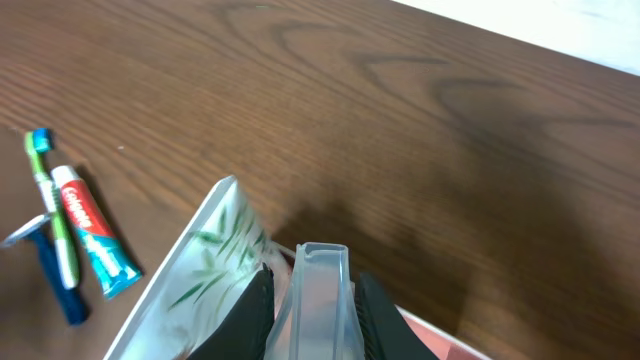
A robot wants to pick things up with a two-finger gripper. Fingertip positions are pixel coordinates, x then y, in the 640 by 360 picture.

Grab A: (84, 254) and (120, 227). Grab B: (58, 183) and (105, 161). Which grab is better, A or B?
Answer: A

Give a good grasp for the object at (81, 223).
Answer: [[75, 238], [117, 213]]

